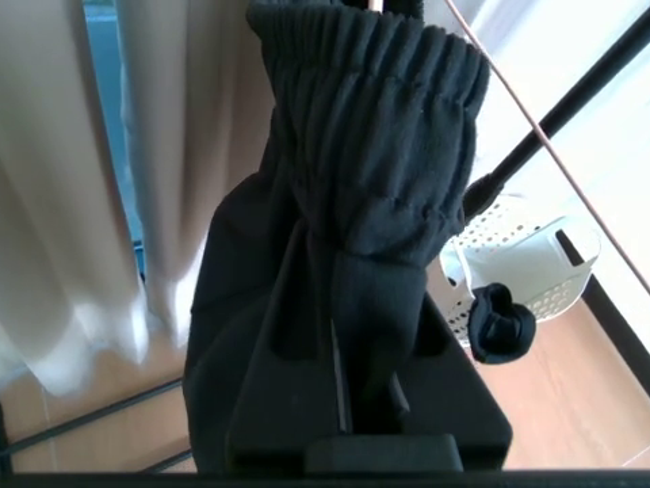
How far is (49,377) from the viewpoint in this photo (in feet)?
3.002

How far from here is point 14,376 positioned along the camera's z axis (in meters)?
1.002

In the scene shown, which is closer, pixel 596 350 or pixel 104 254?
pixel 104 254

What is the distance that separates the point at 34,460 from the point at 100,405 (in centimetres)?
16.7

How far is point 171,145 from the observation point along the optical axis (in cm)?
51.3

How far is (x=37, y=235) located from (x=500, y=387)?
1.282 m

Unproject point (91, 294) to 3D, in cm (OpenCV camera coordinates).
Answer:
(-44.5, 9.7, 82.6)

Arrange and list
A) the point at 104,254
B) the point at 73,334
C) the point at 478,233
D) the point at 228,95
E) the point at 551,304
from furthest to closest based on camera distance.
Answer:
the point at 478,233, the point at 551,304, the point at 73,334, the point at 104,254, the point at 228,95

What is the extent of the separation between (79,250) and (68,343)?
14.48 inches

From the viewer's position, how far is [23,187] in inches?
20.03

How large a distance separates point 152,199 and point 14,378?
0.749 m

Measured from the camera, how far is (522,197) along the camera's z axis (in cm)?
131.3

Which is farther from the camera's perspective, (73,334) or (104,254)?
(73,334)

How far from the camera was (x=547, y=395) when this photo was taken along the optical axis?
139.4 cm

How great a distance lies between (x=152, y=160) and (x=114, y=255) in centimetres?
23.3

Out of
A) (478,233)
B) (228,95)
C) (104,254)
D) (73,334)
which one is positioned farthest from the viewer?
(478,233)

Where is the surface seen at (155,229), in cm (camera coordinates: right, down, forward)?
(-26.2, -2.2, 67.4)

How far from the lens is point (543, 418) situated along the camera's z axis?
1.344m

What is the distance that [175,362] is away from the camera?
114.7 cm

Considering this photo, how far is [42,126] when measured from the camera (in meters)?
0.429

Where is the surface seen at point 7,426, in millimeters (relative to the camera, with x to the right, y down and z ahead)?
(-729, 418, 981)

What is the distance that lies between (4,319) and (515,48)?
88.9 centimetres

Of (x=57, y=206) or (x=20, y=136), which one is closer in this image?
(x=20, y=136)
